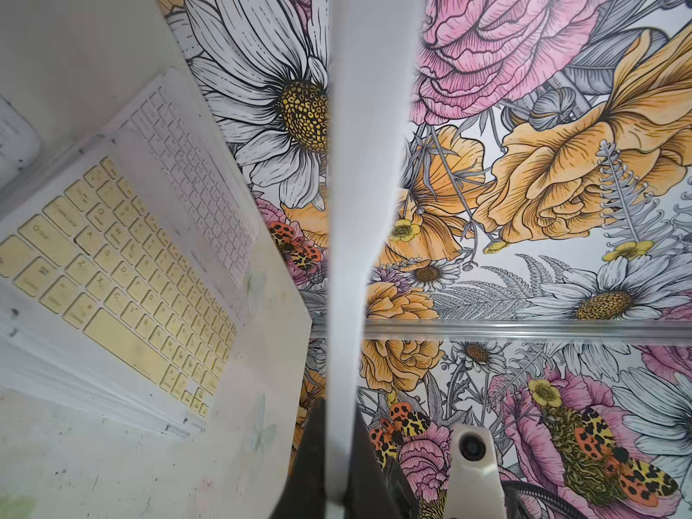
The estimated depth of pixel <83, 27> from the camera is 0.21 m.
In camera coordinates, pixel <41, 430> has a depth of 0.19 m.
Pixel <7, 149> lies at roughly 0.17 m from the camera.
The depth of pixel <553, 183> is 0.46 m.
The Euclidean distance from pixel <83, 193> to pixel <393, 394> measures 0.71 m.
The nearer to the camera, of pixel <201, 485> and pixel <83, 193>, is pixel <83, 193>.
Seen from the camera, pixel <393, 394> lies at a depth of 0.73 m.
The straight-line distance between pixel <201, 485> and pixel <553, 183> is 0.62 m.
